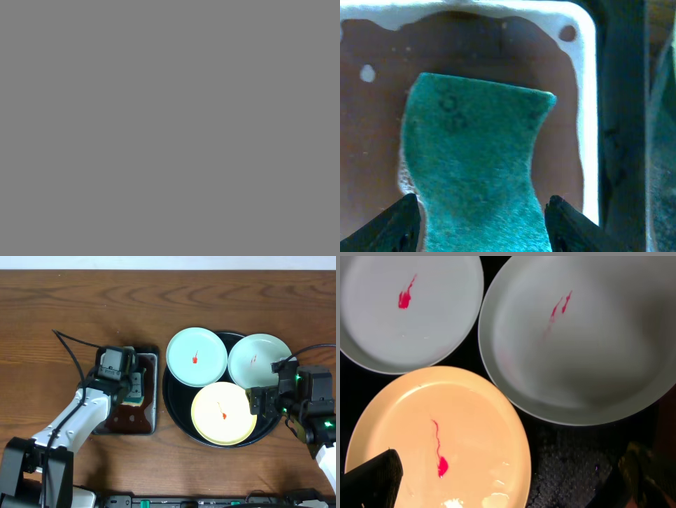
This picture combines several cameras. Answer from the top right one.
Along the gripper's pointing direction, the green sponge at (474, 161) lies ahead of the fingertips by 1.8 centimetres.
